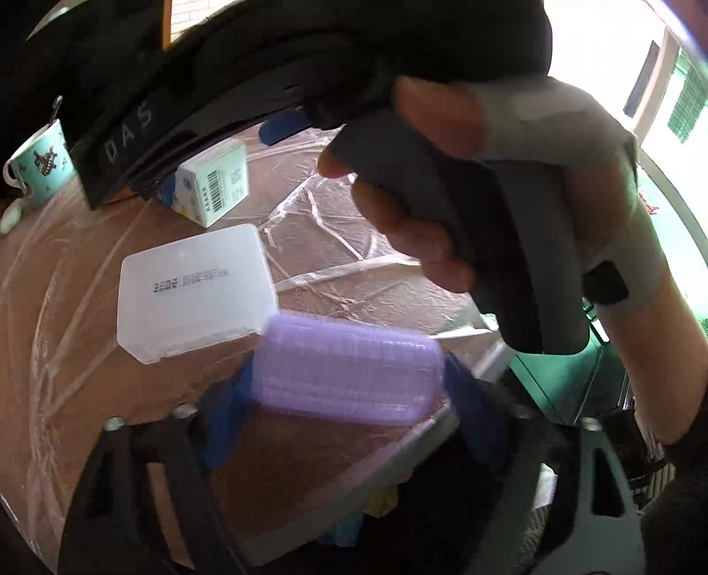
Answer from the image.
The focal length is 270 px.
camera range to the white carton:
5.7 inches
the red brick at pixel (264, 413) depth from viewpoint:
not in the image
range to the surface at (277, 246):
6.4 inches
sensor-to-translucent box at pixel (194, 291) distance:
4.2 inches
